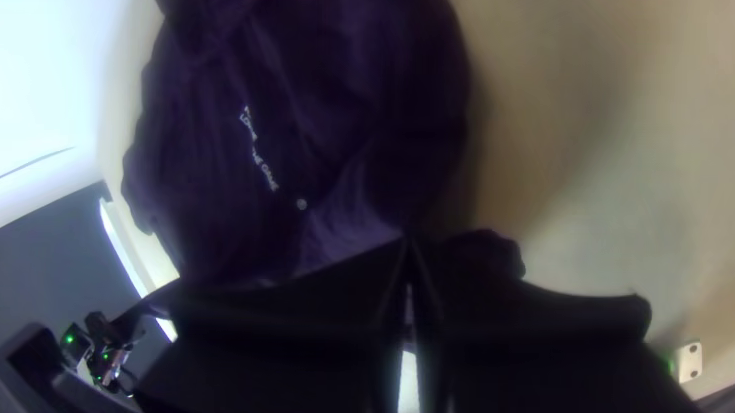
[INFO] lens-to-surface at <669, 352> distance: 7.1 in
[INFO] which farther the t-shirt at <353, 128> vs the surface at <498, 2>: The t-shirt at <353, 128>
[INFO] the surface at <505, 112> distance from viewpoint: 7.2 in
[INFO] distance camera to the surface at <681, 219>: 5.7 in
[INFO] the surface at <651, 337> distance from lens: 7.3 in
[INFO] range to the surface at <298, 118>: 9.0 in
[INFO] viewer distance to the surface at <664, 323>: 6.9 in
